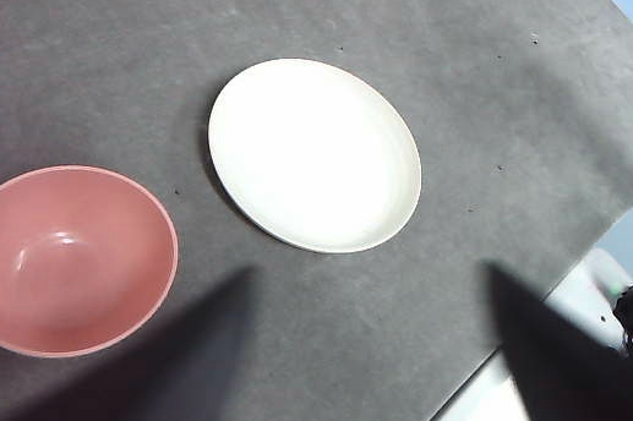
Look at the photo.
Measured along the approach axis, the fingertips are short of the red bowl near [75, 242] by 9.0 inches.
In the gripper's forward direction, the gap from the tips to the white plate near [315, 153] measures 14.6 inches.
The off-center distance of the red bowl from the gripper centerline is 8.0 inches to the left.
For alignment with the white plate, the direction of travel is left.
